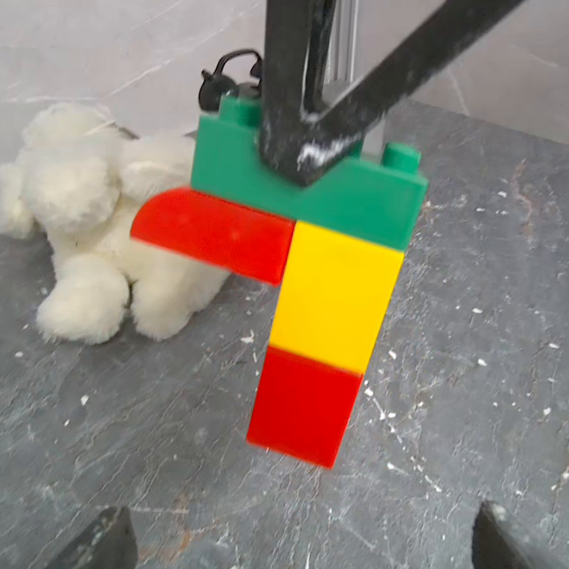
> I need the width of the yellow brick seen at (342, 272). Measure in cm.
3
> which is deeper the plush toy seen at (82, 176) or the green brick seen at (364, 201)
plush toy
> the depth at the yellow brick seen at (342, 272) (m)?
0.12
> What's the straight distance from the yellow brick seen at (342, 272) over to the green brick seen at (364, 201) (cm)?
2
